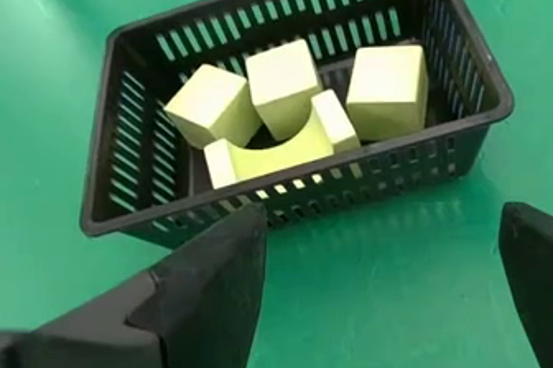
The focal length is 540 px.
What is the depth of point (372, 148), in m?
0.18
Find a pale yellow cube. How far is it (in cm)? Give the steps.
Position in the image: (209, 110)
Opposite edges: (187, 141), (248, 80)
Size in the image = sqrt((248 - 187)^2 + (141 - 80)^2) = 86 px
Physical size ≈ 3.8 cm
Depth = focal length * physical size / size in the image = 540 * 3.8 / 86 = 23.9 cm
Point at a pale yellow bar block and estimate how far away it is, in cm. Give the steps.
Position in the image: (280, 69)
Opposite edges: (272, 50), (299, 128)
Size in the image = sqrt((299 - 272)^2 + (128 - 50)^2) = 83 px
Physical size ≈ 3.6 cm
Depth = focal length * physical size / size in the image = 540 * 3.6 / 83 = 23.4 cm
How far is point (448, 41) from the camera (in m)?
0.21
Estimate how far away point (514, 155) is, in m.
0.22
